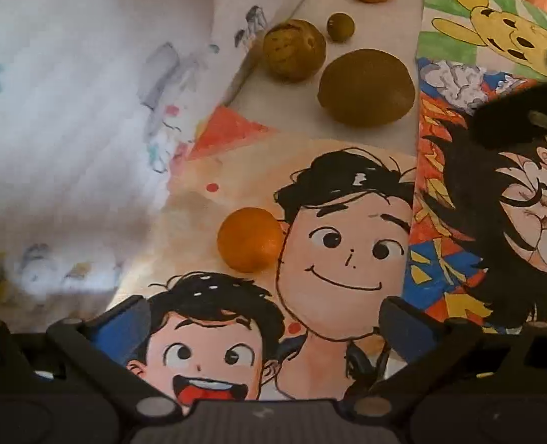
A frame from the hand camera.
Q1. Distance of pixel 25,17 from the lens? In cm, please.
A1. ~6.1 centimeters

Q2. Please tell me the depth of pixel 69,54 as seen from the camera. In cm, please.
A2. ~7.8 centimeters

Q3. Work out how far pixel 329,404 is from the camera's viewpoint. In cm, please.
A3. ~6.2 centimeters

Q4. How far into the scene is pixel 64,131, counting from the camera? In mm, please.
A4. ~87 millimeters

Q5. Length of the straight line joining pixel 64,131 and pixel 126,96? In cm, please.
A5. ~2.7 centimeters

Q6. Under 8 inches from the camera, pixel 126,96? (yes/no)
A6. yes

